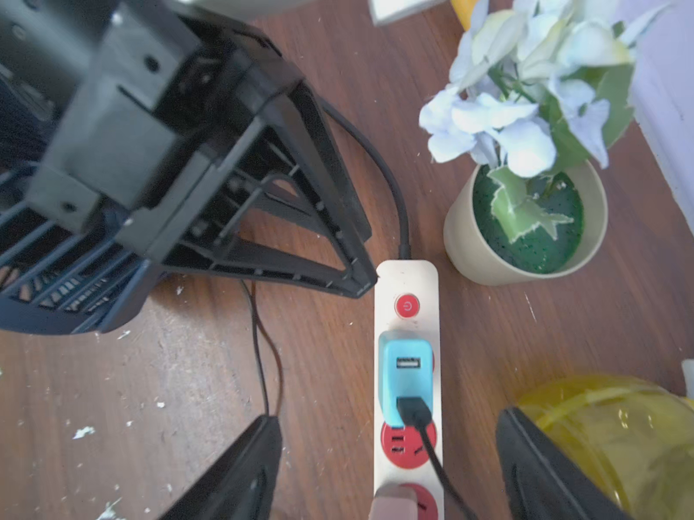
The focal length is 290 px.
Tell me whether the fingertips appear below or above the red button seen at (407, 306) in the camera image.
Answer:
Below
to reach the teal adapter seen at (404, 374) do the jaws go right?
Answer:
Yes
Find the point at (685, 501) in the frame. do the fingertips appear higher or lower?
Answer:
Higher
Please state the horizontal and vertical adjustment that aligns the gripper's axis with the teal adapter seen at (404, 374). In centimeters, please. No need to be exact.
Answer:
2 to the right / 4 down
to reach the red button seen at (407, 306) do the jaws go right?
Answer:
Yes
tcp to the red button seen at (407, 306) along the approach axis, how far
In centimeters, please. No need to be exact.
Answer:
11
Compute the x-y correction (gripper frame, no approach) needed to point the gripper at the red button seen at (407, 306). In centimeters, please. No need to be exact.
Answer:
2 to the right / 3 down
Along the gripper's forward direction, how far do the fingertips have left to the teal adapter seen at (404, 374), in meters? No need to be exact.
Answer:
0.06
